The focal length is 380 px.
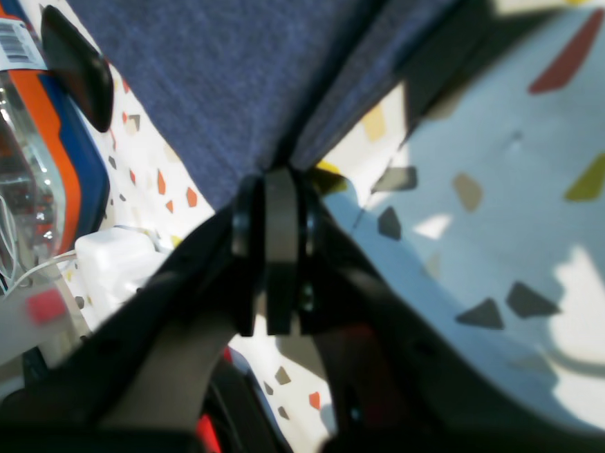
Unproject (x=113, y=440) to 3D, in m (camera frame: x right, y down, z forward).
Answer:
(-0.021, 0.023, 0.039)

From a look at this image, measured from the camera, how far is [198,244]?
0.088 metres

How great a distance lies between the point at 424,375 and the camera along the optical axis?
59 mm

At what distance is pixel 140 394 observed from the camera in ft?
0.190

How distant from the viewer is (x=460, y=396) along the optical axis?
0.057 m

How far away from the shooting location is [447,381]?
0.059m

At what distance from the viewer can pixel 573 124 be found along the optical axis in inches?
2.74

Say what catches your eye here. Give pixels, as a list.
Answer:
- shirt [213, 66]

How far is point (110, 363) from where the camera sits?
0.186 feet

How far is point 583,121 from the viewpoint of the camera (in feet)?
0.225
